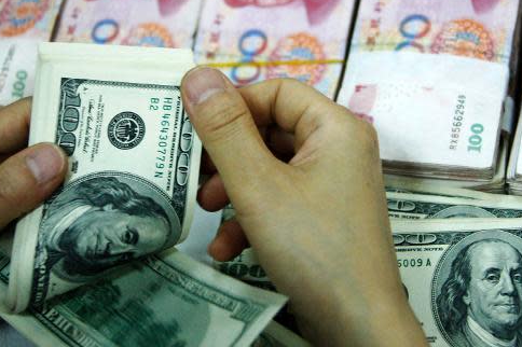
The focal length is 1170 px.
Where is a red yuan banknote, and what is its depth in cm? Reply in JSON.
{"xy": [439, 31], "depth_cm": 52.2}
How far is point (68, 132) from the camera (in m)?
0.428
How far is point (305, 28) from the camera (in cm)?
54.2
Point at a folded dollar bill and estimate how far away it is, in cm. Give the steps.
Location: (107, 166)
Opposite edges: (68, 289), (141, 47)
Apparent span = sqrt((141 - 68)^2 + (289 - 47)^2) = 253 px
Actual span ≈ 9.2 cm
Distance = focal length * actual span / apparent span = 1170 * 9.2 / 253 = 42.5 cm
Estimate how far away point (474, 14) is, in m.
0.523
